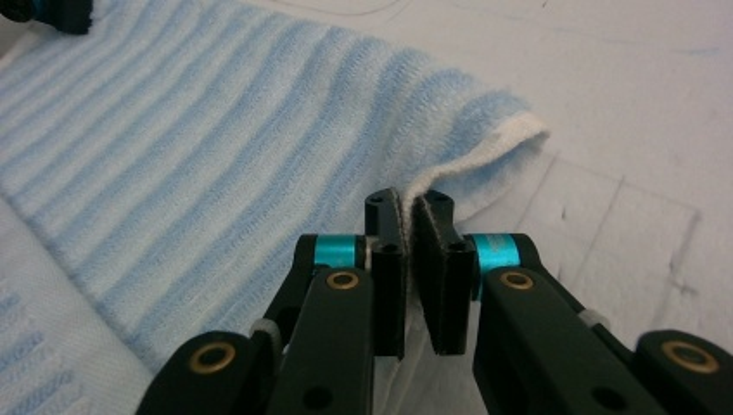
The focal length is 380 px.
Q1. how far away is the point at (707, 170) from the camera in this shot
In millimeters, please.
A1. 109

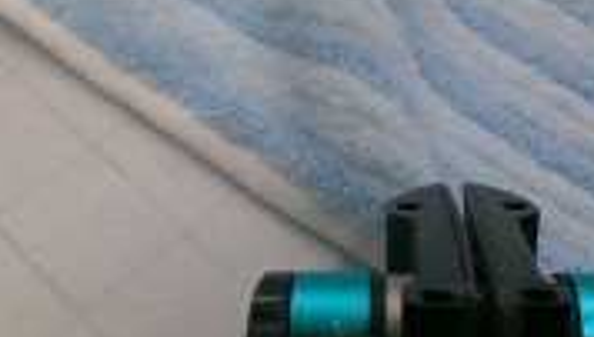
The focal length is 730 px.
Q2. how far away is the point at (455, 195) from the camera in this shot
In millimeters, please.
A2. 110

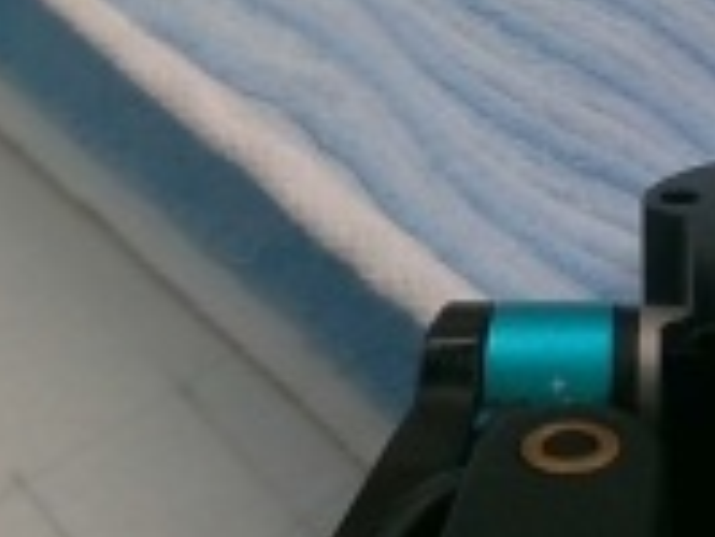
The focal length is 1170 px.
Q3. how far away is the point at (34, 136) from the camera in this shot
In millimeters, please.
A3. 174

